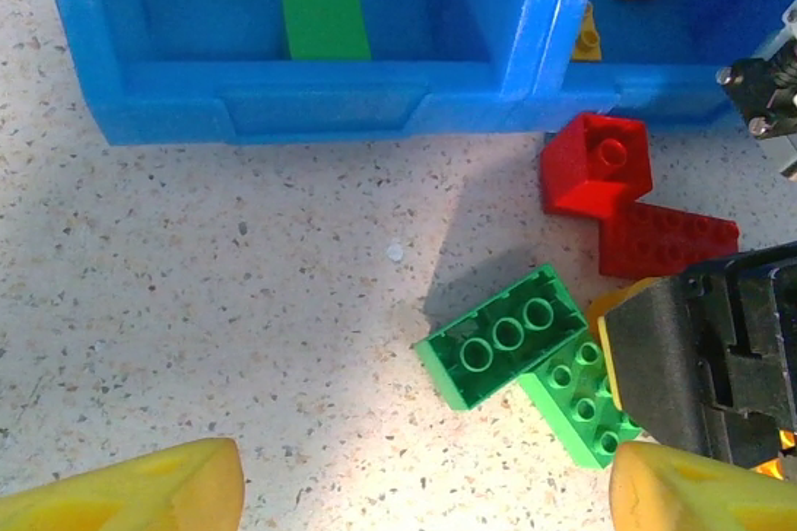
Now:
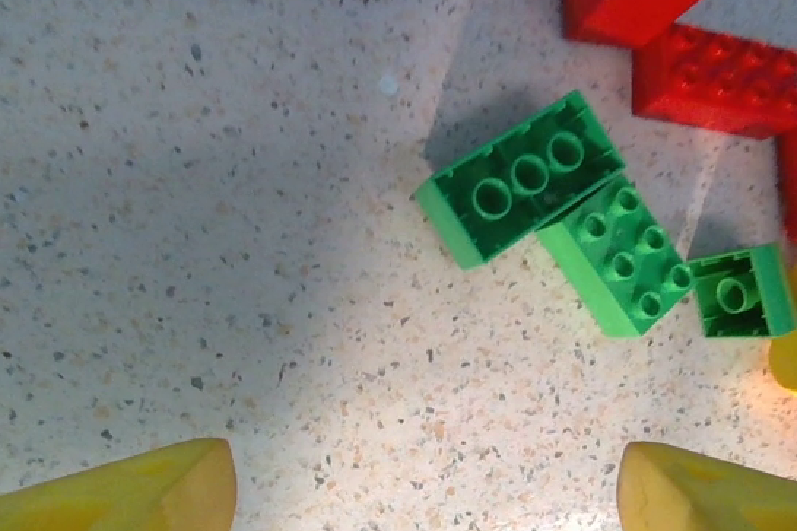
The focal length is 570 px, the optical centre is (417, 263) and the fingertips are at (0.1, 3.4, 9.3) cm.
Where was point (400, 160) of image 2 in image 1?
[403, 314]
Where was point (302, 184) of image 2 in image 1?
[322, 336]
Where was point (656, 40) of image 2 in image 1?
[616, 214]
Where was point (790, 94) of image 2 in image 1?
[732, 254]
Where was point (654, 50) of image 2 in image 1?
[614, 224]
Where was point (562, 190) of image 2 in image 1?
[536, 344]
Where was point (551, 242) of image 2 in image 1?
[527, 385]
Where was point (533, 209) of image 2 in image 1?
[511, 360]
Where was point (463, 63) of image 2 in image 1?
[457, 232]
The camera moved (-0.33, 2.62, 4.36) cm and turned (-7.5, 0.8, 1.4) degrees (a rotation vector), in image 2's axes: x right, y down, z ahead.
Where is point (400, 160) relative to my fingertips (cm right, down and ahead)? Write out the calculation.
Same point in image 1: (403, 314)
Lens distortion: small
Corrected for the turn = (403, 314) rotated by (7.5, -0.8, -1.4) degrees = (395, 240)
Parallax in y = 240 - 160 = 80 px
Pixels from centre = 240 - 263 = -23 px
Depth = (focal length * move down - pixels from centre * move ahead) / parallax = (570 * 2.62 - (-23) * 4.36) / 80 = (1493.4 - (-100.28)) / 80 = 1593.68 / 80 = 19.9 cm
Right of the camera = (x - centre x) * depth / focal length = (400 - 417) * 19.9 / 570 = -0.6 cm
Down from the camera = (y - centre y) * depth / focal length = (160 - 263) * 19.9 / 570 = -3.6 cm
From the fingertips = (right, down, depth) - fingertips = (-0.6, -3.6, 19.9) - (0.1, 3.4, 9.3) = (-0.7, -7.0, 10.6) cm
Would closing now pinch that exact spot? no
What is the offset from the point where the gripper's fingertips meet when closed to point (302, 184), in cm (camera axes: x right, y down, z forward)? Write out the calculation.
Same point in image 1: (322, 336)
Lens distortion: small
Corrected for the turn = (322, 336) rotated by (7.5, -0.8, -1.4) degrees = (316, 263)
Parallax in y = 263 - 184 = 79 px
Pixels from centre = 263 - 263 = 0 px
Depth = (focal length * move down - pixels from centre * move ahead) / parallax = (570 * 2.62 - 0 * 4.36) / 79 = (1493.4 - 0) / 79 = 1493.4 / 79 = 18.9 cm
Right of the camera = (x - centre x) * depth / focal length = (302 - 417) * 18.9 / 570 = -3.8 cm
Down from the camera = (y - centre y) * depth / focal length = (184 - 263) * 18.9 / 570 = -2.6 cm
From the fingertips = (right, down, depth) - fingertips = (-3.8, -2.6, 18.9) - (0.1, 3.4, 9.3) = (-3.9, -6.0, 9.6) cm
Would closing now pinch that exact spot? no
